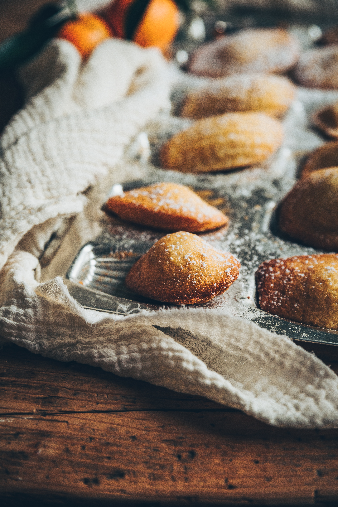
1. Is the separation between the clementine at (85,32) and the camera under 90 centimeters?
Yes.
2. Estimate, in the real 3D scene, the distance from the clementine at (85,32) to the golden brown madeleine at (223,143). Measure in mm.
Approximately 177 millimeters.
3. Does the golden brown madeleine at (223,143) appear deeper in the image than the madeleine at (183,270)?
Yes.
